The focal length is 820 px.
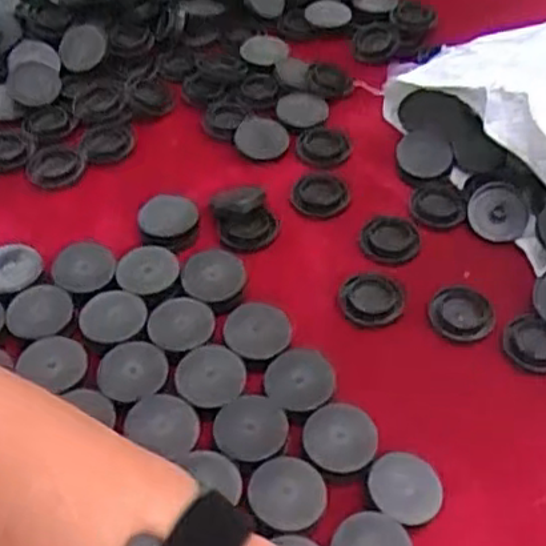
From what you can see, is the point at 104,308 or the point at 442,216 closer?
the point at 104,308

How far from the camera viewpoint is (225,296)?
0.41 m

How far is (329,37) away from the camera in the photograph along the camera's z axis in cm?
55.9

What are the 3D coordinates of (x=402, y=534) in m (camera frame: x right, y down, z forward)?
(0.053, 0.107, 0.340)

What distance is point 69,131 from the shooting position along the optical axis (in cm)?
50.1

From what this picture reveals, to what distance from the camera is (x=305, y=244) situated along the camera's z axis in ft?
1.47

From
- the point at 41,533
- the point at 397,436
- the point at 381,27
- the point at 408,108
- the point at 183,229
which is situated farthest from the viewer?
the point at 381,27

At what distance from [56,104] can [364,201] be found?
0.674 ft

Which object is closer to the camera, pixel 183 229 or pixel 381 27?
pixel 183 229

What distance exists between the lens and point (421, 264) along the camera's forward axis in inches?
17.32

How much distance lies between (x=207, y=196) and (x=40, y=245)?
94mm

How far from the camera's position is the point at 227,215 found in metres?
0.45

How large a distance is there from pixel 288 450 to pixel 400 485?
51 millimetres

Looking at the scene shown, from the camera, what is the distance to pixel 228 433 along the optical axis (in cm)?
36.8

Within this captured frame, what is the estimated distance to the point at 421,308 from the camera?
41.9 centimetres

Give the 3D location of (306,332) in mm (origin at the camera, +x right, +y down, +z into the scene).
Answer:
(17, 30, 417)

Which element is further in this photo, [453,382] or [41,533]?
[453,382]

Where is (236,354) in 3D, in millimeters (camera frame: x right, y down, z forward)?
(-18, 39, 397)

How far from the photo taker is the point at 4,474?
8.97 inches

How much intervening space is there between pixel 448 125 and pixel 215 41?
17.3 centimetres

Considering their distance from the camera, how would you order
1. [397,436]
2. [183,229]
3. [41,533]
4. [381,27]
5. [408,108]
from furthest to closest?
1. [381,27]
2. [408,108]
3. [183,229]
4. [397,436]
5. [41,533]

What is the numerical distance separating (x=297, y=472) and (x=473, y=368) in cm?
10.8

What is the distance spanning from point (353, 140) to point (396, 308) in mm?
126
